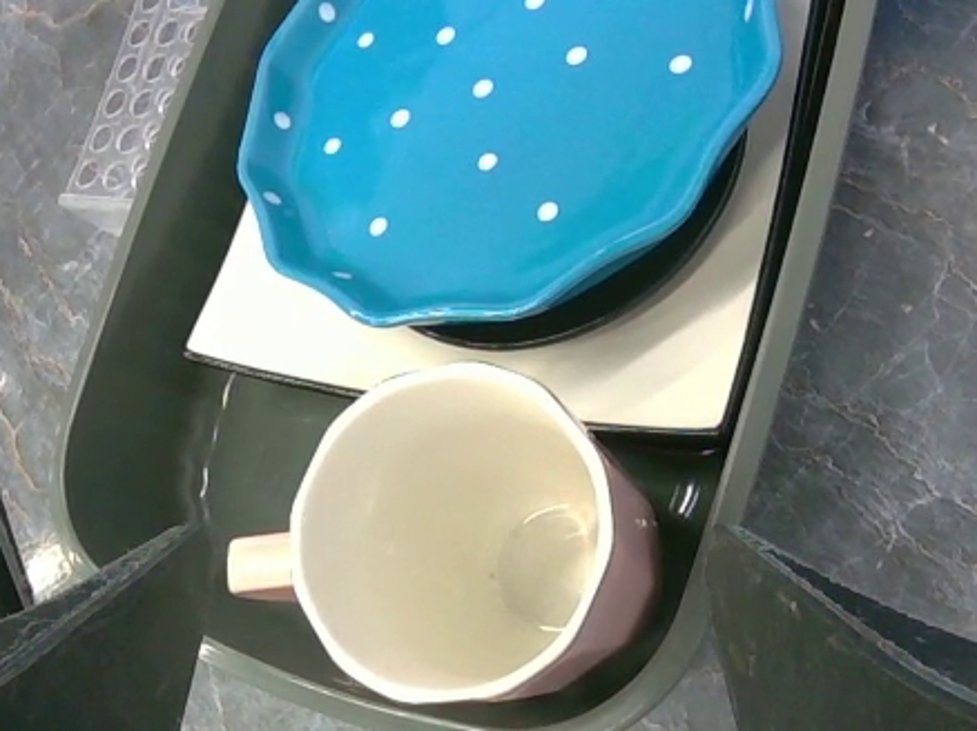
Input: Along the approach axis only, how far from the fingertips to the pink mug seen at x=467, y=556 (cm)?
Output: 7.6
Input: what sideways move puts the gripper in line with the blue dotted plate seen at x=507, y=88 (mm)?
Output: right 18
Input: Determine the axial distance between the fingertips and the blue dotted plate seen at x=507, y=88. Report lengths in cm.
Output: 21.1
